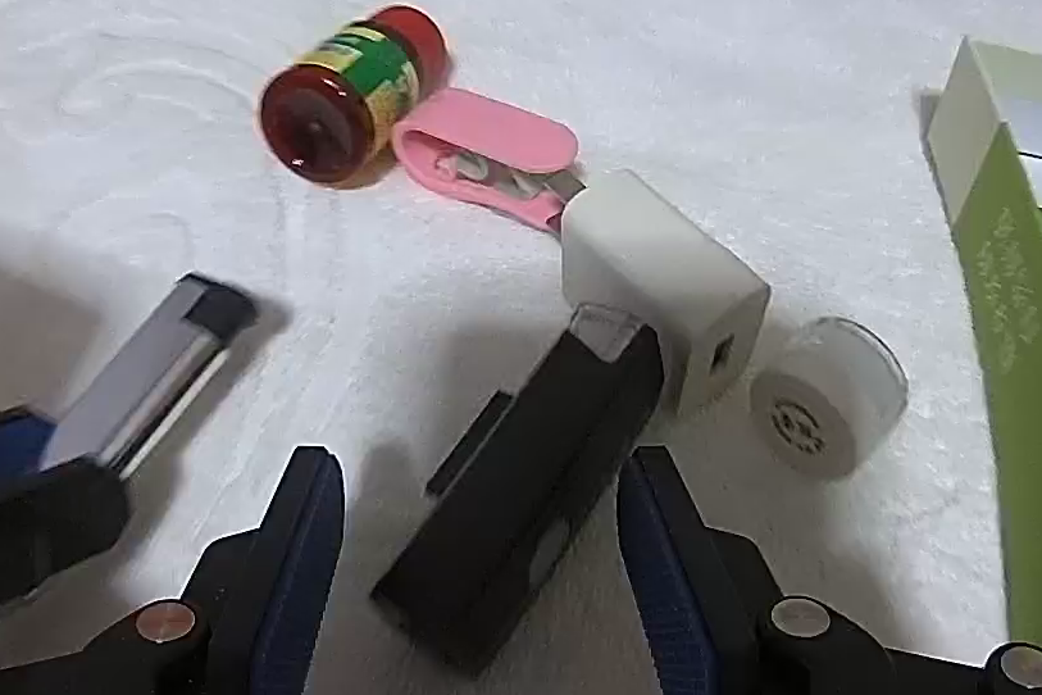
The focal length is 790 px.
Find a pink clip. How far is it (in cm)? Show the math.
Position in the image: (491, 148)
Edge pixels: (470, 204), (507, 103)
Size in pixels = sqrt((507 - 470)**2 + (204 - 103)**2) = 108 px
Physical size ~ 2.6 cm
Depth = focal length * physical size / size in pixels = 790 * 2.6 / 108 = 19.0 cm
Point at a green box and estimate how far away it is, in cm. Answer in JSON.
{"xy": [1029, 308], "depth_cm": 12.7}
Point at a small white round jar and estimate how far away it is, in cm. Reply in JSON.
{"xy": [824, 398], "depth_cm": 12.5}
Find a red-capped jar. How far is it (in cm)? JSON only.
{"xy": [356, 95], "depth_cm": 18.0}
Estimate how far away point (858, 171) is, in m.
0.193
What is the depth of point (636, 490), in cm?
10.5
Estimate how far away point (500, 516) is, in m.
0.119
